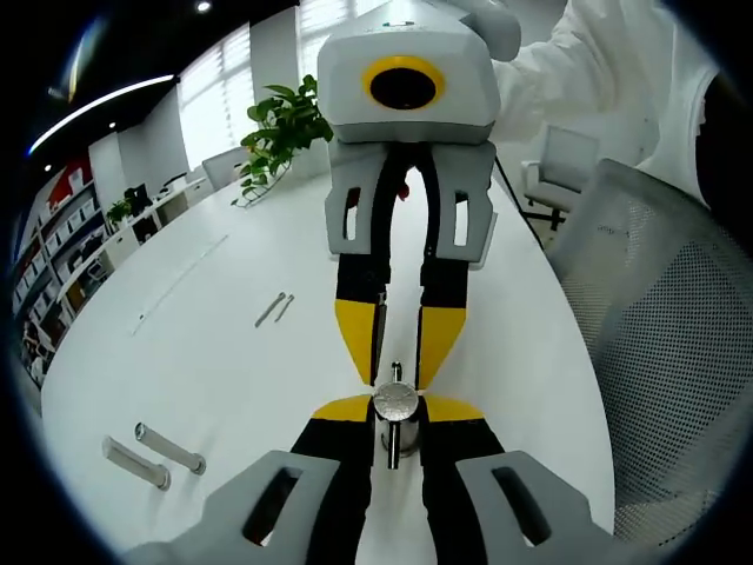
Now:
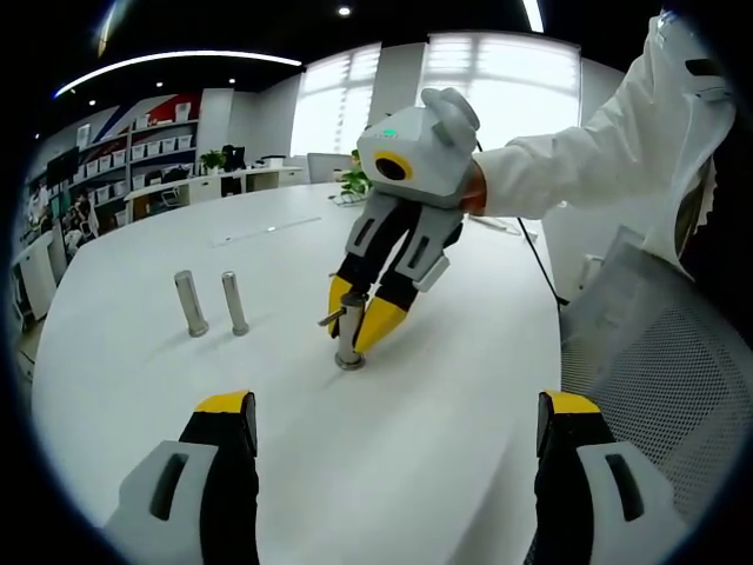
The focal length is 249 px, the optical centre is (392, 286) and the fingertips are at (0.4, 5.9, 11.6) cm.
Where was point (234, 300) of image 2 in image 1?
[162, 445]
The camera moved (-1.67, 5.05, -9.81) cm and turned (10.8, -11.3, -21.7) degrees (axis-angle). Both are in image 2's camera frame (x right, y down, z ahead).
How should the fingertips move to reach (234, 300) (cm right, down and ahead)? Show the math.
Same point in image 1: (162, 445)
Lens distortion: too large to triangulate
Depth by eye ≈ 19.6 cm
Right of the camera ≈ -14.6 cm
Down from the camera ≈ 1.3 cm
From the fingertips = (right, down, depth) - fingertips = (-14.6, 1.3, 19.6) - (0.4, 5.9, 11.6) = (-15.0, -4.6, 8.0) cm
Would closing now pinch that exact spot? no
